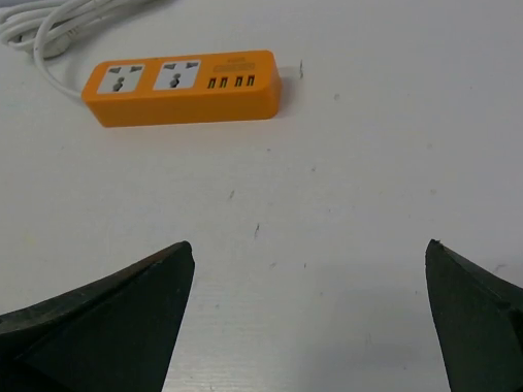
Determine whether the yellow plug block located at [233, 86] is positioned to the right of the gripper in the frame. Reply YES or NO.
NO

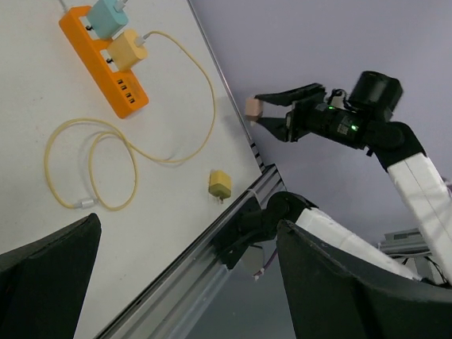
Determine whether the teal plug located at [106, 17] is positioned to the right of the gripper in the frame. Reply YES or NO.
NO

